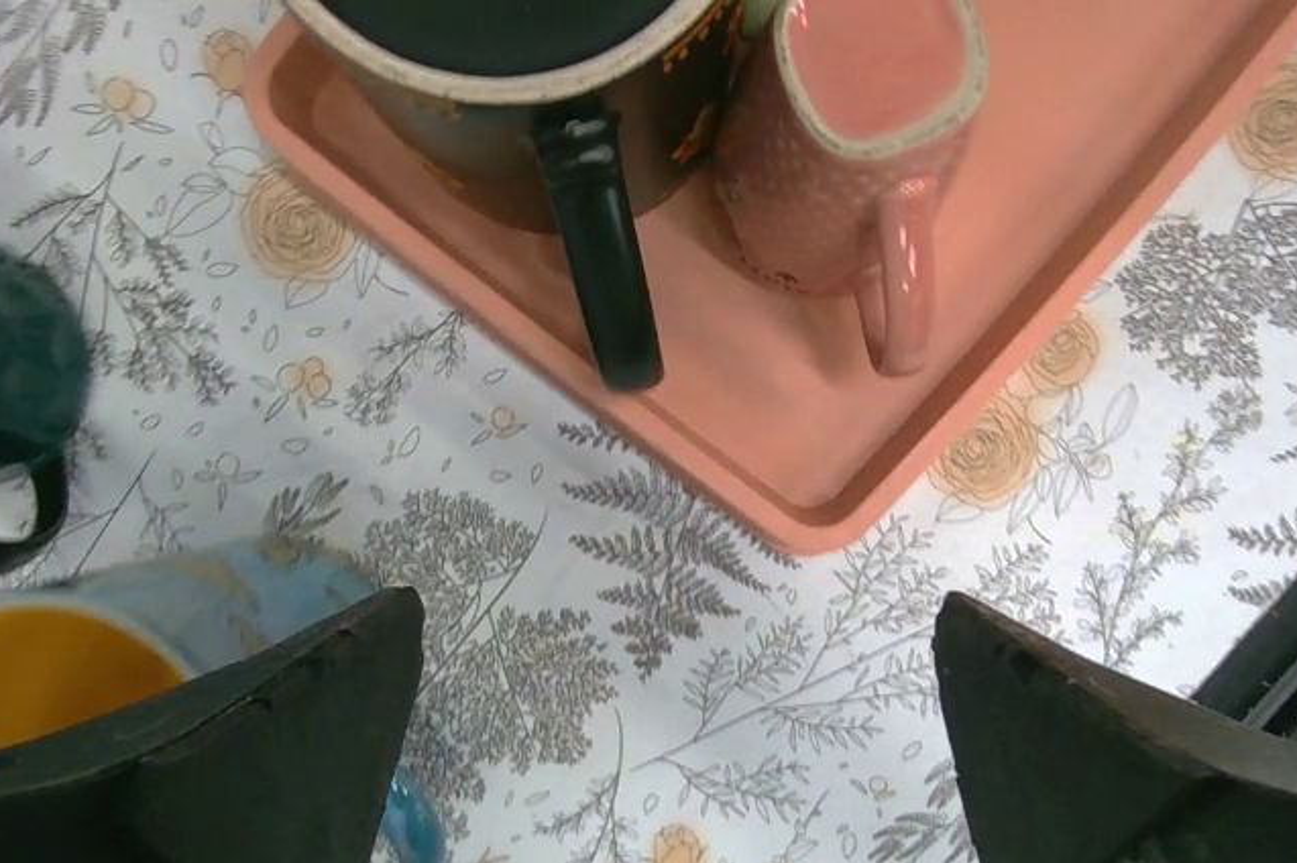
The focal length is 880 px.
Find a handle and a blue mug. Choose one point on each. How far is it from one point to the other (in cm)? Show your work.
Handle: pixel (575, 137), depth ~ 17.2 cm
Blue mug: pixel (149, 621), depth ~ 18.6 cm
Offset across the image ~ 13.5 cm
Depth offset = 18.6 - 17.2 = 1.4 cm
Total distance = sqrt(offset across the image**2 + depth offset**2) = sqrt(13.5**2 + 1.4**2) = 13.6 cm
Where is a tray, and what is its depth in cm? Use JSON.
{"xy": [803, 438], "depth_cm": 27.5}
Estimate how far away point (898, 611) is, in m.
0.30
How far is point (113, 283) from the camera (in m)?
0.29
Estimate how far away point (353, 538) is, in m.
0.29
